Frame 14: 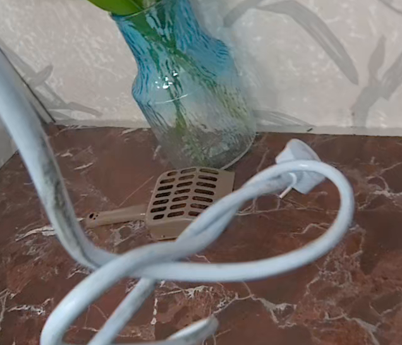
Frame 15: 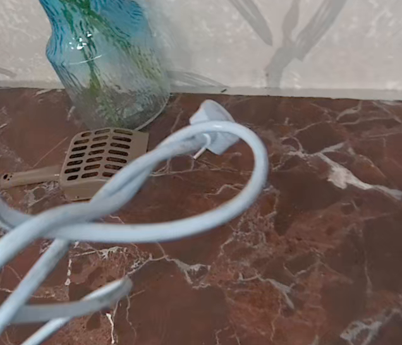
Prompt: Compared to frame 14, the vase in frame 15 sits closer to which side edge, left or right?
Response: left

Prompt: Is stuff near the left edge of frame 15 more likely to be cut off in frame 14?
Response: no

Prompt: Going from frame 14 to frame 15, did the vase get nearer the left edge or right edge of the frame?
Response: left edge

